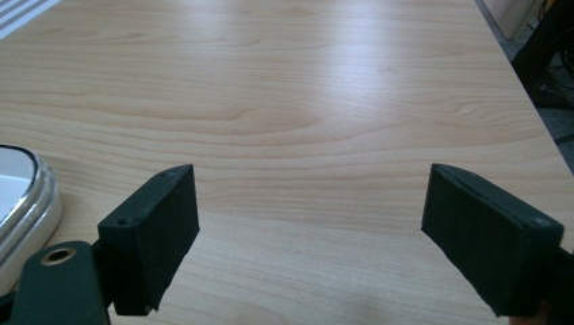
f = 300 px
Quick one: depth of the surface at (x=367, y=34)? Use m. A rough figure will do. Depth: 0.28 metres.
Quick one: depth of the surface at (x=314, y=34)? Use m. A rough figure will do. Depth: 0.28 metres.
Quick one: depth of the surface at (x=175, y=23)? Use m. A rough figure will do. Depth: 0.30 metres.
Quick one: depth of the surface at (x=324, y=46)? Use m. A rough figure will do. Depth: 0.26 metres.
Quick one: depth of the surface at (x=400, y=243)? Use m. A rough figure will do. Depth: 0.15 metres.
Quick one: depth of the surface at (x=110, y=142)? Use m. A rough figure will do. Depth: 0.20 metres.
